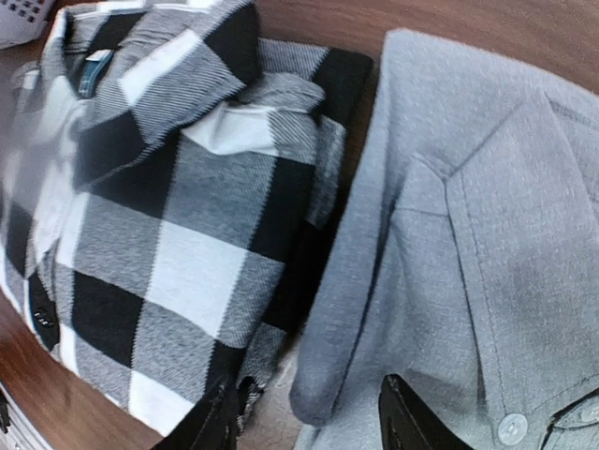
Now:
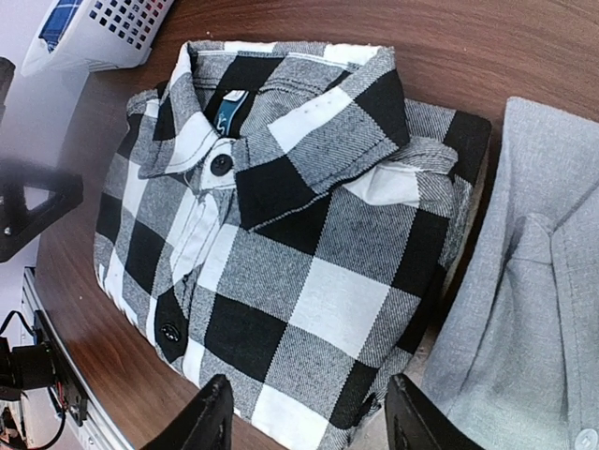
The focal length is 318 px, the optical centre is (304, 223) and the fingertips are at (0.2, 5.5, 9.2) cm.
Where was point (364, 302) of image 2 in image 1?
[221, 271]
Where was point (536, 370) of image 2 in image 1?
[438, 347]
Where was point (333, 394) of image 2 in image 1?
[200, 379]
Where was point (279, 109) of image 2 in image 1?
[132, 61]
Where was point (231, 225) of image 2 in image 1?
[83, 192]
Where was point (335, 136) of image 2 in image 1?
[177, 80]
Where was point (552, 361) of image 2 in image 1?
[458, 335]
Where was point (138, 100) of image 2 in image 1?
[19, 74]
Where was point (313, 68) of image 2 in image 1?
[173, 17]
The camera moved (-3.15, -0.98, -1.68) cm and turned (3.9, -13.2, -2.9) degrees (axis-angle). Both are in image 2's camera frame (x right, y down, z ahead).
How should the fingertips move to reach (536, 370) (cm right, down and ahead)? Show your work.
In image 1: (438, 347)
Lens distortion: too large to triangulate
Depth ≈ 9.5 cm
Right of the camera ≈ 9.4 cm
Down from the camera ≈ 6.0 cm
Offset = (right, down, depth) − fingertips = (9.4, 6.0, 9.5) − (0.2, 5.5, 9.2) = (9.2, 0.5, 0.3) cm
Between the fingers? no
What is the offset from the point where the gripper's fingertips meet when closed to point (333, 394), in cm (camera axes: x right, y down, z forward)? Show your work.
In image 1: (200, 379)
Lens distortion: too large to triangulate
Depth ≈ 12.8 cm
Right of the camera ≈ 1.3 cm
Down from the camera ≈ 7.7 cm
Offset = (right, down, depth) − fingertips = (1.3, 7.7, 12.8) − (0.2, 5.5, 9.2) = (1.1, 2.2, 3.6) cm
Between the fingers? no
